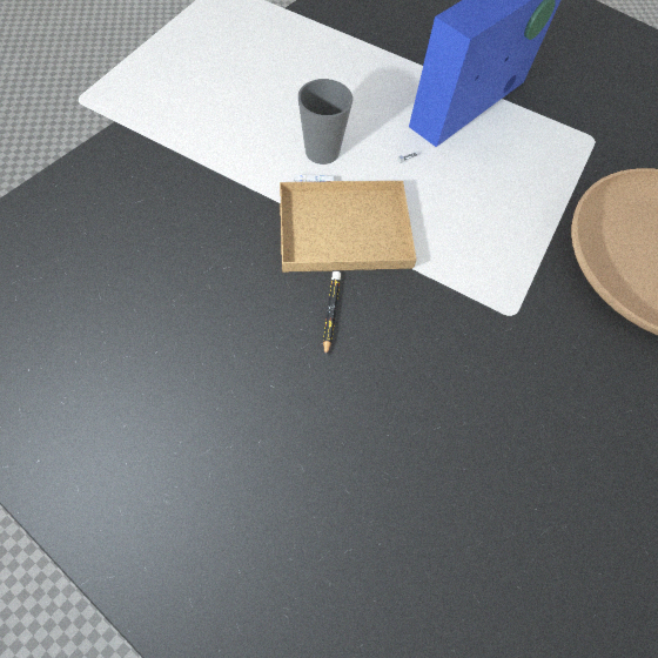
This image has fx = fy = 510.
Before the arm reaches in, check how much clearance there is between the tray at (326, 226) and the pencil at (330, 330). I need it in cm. ~0.6 centimetres
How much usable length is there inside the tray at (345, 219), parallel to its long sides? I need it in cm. ~16.2 centimetres
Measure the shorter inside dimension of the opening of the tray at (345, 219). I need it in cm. ~12.5 centimetres
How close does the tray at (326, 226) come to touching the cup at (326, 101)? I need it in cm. ~4.5 centimetres
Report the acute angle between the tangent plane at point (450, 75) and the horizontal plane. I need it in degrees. ~90°
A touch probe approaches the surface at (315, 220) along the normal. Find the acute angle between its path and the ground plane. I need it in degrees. ~90°
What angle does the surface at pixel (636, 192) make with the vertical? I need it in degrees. ~63°
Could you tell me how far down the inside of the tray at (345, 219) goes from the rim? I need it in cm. ~1.7 centimetres
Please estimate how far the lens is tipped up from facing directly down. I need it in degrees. ~27°
